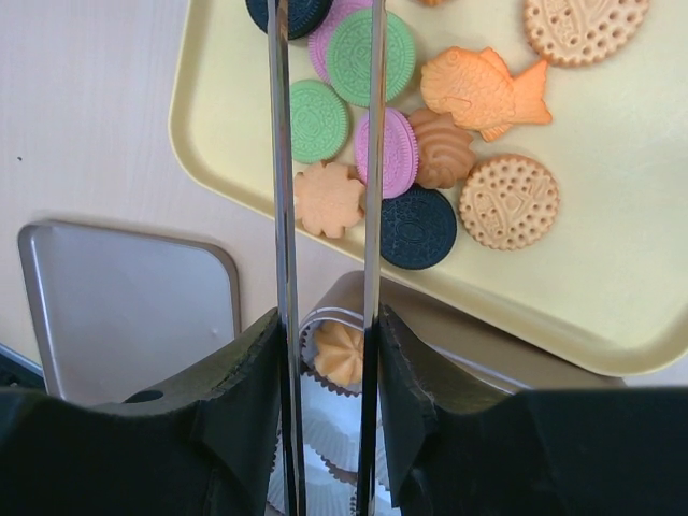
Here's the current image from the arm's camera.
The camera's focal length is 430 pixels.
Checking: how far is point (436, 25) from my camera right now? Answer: Around 8.0 inches
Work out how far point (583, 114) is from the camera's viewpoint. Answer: Around 7.8 inches
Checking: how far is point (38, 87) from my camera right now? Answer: Around 11.3 inches
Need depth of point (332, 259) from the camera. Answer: Around 10.4 inches
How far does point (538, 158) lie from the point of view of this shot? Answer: Around 8.3 inches
